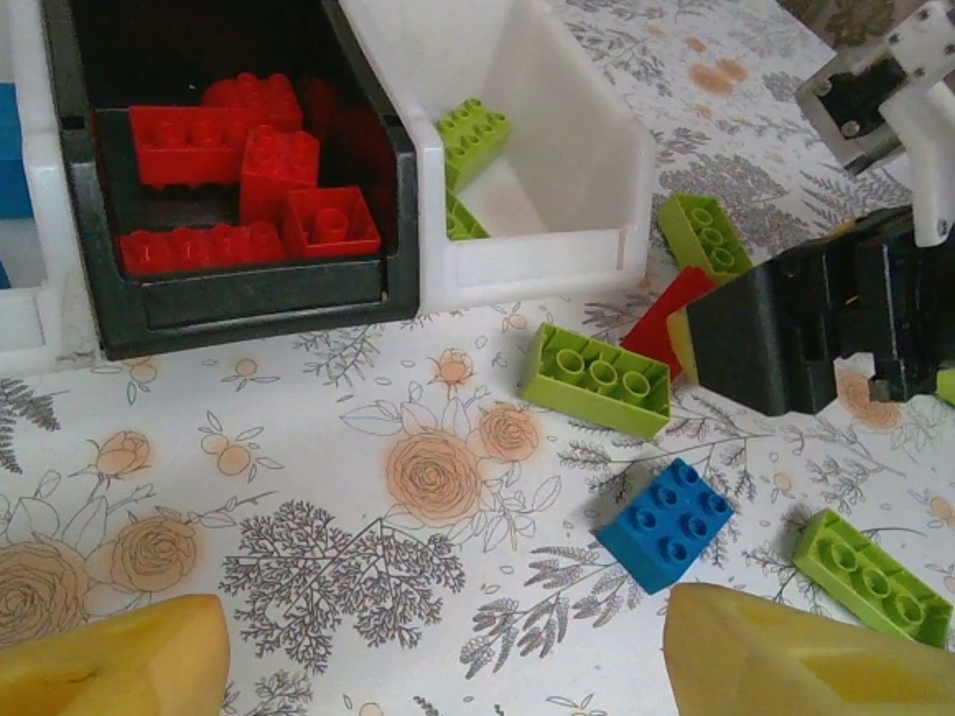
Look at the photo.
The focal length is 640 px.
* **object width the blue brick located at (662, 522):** 3.3 cm.
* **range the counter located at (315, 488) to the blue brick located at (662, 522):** 13.6 cm.
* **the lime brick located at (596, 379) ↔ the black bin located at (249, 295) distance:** 15.0 cm.
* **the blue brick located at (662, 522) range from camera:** 25.2 cm.
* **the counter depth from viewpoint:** 24.4 cm.
